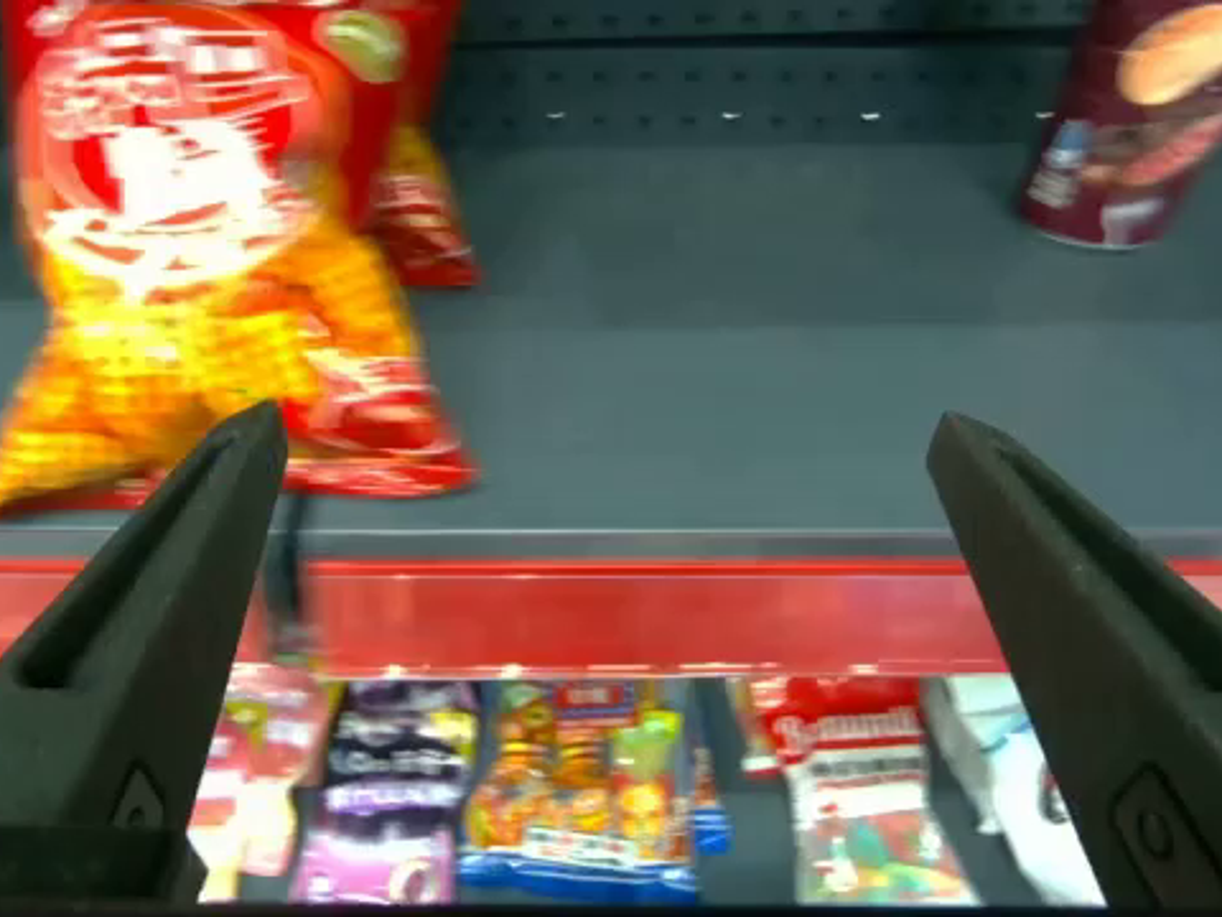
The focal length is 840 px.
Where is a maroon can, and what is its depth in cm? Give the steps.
Location: (1123, 128)
Endpoints: (1072, 60), (1220, 144)
Size in the image = √((1220 − 1072)² + (144 − 60)²) = 170 px
Physical size ≈ 6.1 cm
Depth = focal length × physical size / size in the image = 840 × 6.1 / 170 = 30.1 cm
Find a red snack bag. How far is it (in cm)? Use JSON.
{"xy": [197, 255], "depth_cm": 20.7}
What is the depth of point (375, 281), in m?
0.233
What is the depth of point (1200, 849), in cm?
7.3
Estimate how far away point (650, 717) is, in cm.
51.2
